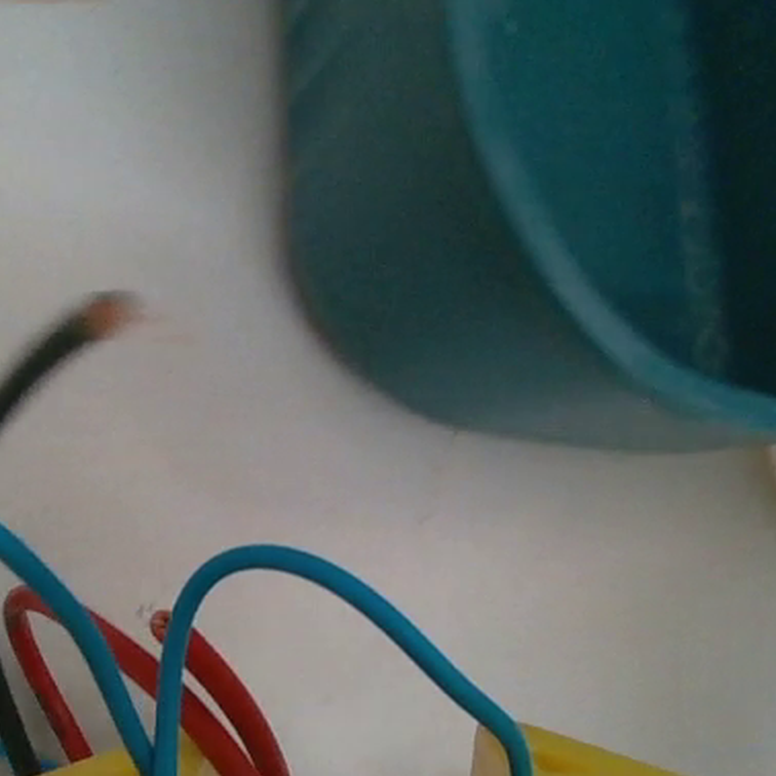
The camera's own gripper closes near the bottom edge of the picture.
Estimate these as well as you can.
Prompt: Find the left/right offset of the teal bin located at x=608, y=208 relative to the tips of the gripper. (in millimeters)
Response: 69 mm right

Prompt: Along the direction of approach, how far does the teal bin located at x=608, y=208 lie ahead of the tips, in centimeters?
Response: 15.4 cm

